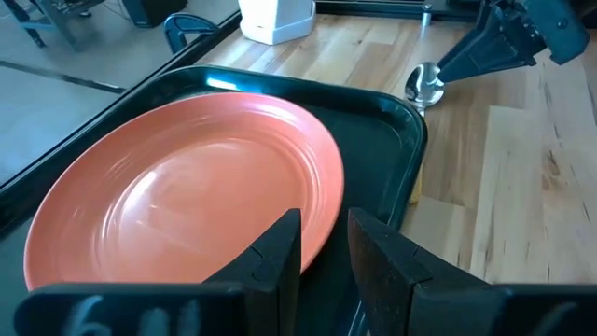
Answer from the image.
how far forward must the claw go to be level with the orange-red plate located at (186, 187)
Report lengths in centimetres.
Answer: 16.4 cm
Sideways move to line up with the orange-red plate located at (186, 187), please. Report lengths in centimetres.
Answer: Left 11.7 cm
